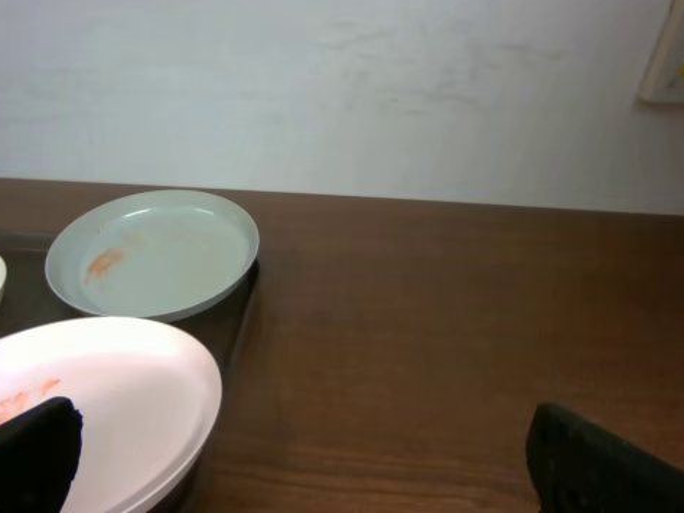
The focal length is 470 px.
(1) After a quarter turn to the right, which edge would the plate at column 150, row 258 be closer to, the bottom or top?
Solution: top
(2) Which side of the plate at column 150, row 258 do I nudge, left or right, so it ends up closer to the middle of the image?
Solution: left
